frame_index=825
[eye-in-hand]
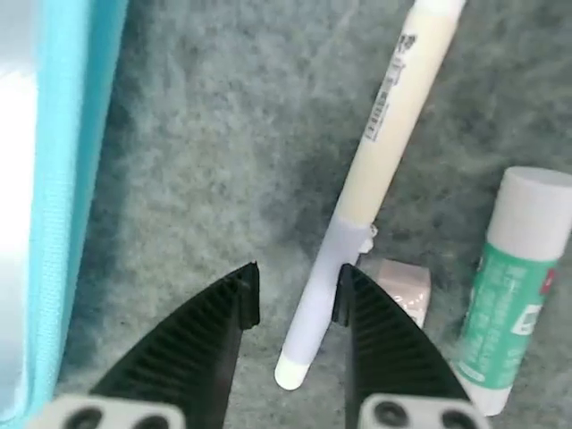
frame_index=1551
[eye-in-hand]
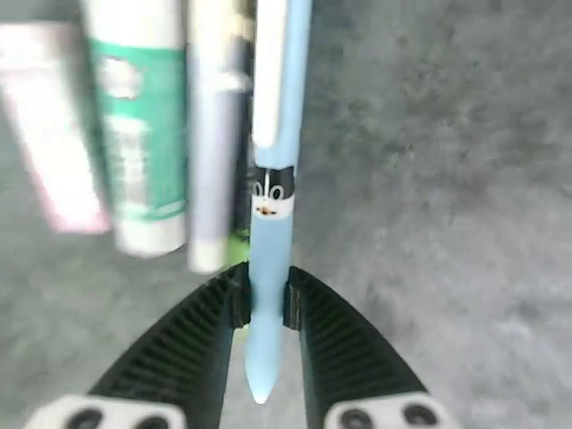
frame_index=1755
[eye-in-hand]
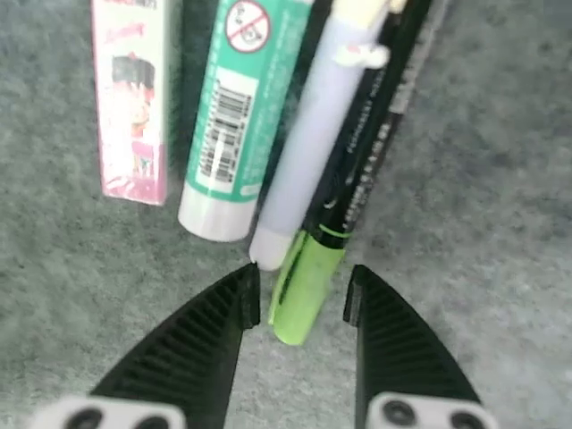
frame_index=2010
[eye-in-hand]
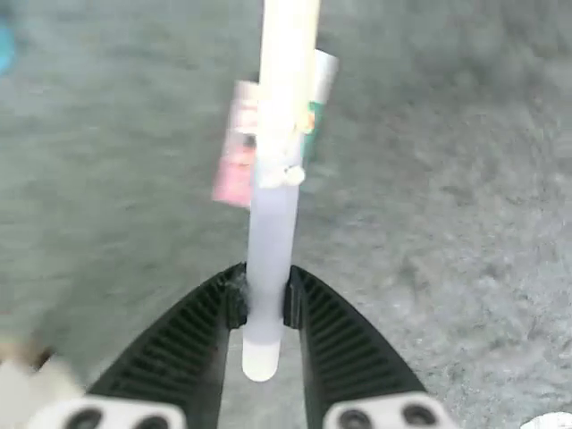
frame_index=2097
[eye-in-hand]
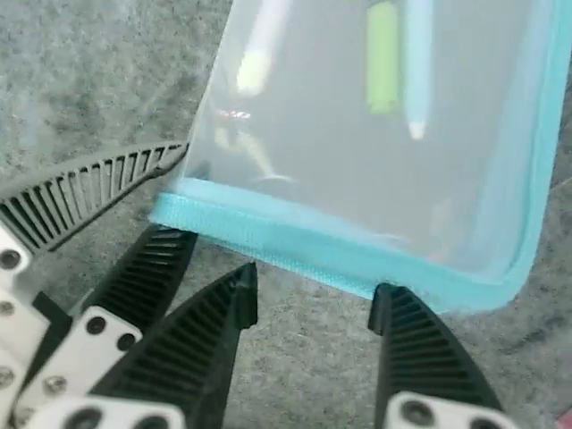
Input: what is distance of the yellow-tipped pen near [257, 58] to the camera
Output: 21.3 cm
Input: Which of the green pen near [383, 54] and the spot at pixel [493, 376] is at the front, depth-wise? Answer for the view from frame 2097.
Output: the green pen near [383, 54]
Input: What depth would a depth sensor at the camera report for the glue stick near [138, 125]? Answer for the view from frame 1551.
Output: 11.2 cm
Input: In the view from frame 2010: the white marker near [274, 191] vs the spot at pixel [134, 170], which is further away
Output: the spot at pixel [134, 170]
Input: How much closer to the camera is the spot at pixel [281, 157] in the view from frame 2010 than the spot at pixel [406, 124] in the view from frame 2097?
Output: 11.6 cm
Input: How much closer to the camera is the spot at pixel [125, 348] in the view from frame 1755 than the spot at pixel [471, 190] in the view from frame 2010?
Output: 7.9 cm
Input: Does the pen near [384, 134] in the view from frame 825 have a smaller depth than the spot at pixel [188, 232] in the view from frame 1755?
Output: yes
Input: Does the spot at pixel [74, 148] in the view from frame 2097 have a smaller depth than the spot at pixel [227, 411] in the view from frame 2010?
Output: yes
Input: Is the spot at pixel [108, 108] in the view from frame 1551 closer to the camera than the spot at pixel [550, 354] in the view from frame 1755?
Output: yes
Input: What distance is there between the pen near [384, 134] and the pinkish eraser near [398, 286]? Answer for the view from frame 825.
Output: 4.5 cm
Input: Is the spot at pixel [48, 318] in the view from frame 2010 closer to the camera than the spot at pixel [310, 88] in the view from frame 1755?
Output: no
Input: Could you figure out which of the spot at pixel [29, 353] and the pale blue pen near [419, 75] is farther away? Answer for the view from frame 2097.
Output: the pale blue pen near [419, 75]
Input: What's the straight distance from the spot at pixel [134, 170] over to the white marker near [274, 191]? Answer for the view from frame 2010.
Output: 12.9 cm
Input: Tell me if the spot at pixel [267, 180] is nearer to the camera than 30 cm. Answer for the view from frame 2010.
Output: yes
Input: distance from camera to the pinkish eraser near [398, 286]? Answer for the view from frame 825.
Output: 12.0 cm
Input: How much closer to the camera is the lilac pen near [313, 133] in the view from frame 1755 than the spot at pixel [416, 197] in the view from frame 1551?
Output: 2.6 cm
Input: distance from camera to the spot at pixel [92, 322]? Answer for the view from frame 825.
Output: 14.5 cm
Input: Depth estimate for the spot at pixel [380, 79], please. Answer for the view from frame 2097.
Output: 21.9 cm
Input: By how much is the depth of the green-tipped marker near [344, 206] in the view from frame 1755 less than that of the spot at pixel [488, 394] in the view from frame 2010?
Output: 17.0 cm
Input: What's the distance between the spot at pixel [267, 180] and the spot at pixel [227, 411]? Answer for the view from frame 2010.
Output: 21.5 cm
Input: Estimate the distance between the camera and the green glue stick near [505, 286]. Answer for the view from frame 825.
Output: 11.6 cm
